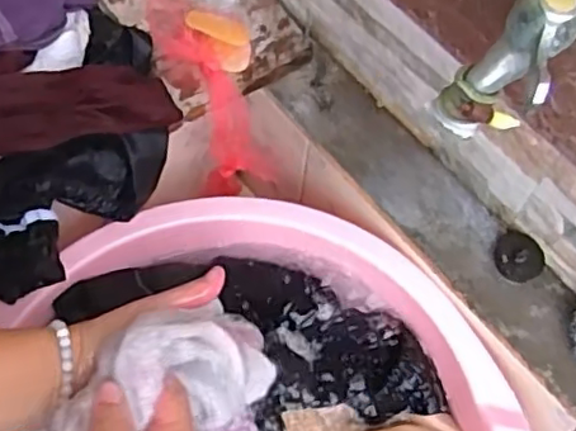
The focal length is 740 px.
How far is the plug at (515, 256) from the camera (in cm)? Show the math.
Opposite edges: (518, 230), (518, 283)
Actual size ~ 4.2 cm
Size in the image = 283 - 230 = 53 px
Distance = focal length * actual size / size in the image = 740 * 4.2 / 53 = 58.6 cm
